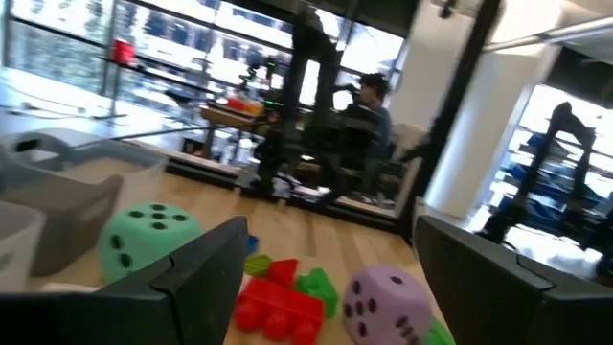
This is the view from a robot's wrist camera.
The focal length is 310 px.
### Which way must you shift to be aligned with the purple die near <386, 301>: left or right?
Right

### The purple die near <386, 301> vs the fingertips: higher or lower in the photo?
Lower

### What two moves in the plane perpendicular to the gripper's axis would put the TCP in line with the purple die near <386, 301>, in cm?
Right: 7.5 cm, then down: 19.3 cm

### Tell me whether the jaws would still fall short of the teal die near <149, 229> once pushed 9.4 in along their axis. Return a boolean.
False

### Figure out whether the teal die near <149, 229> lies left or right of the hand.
Left

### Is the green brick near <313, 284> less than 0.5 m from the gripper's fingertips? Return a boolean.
True

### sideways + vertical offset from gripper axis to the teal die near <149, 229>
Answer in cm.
Left: 17.8 cm, then down: 10.9 cm

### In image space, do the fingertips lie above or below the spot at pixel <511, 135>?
Below

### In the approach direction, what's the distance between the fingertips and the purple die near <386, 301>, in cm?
17.8 cm

